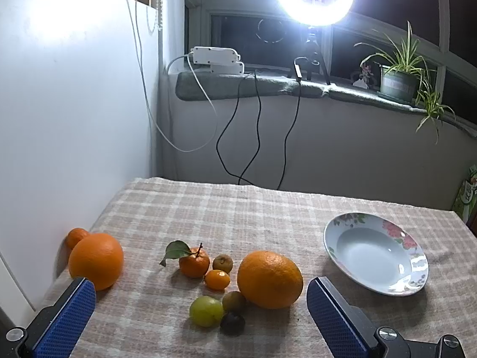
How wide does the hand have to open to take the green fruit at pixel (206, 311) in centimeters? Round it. 4
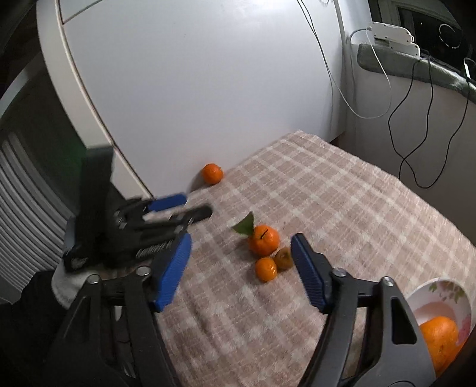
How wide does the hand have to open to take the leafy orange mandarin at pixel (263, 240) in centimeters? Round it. 3
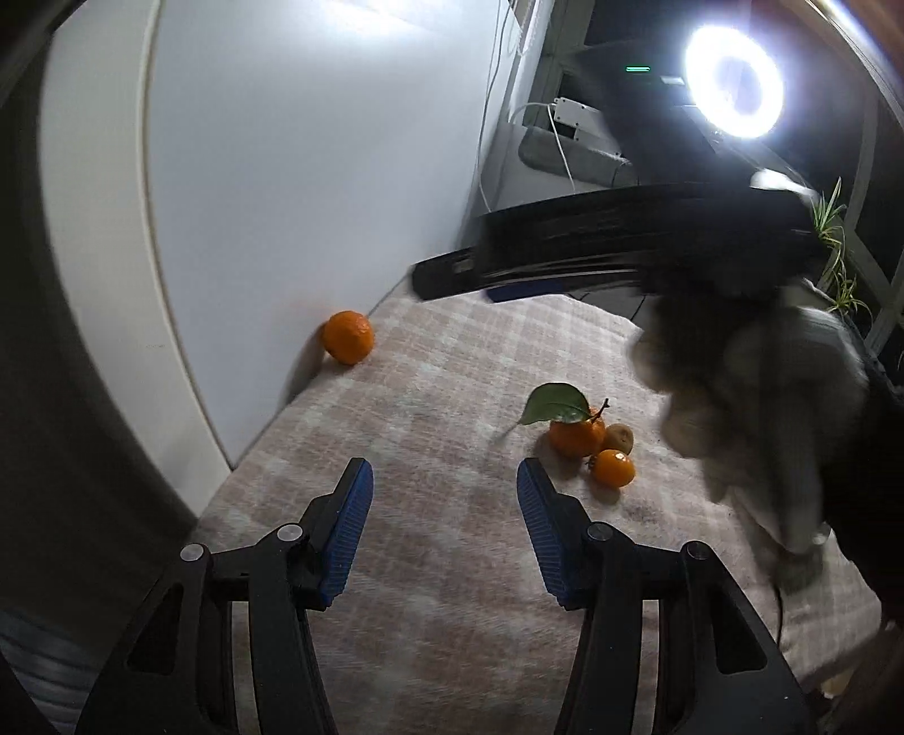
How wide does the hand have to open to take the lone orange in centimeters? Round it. 4
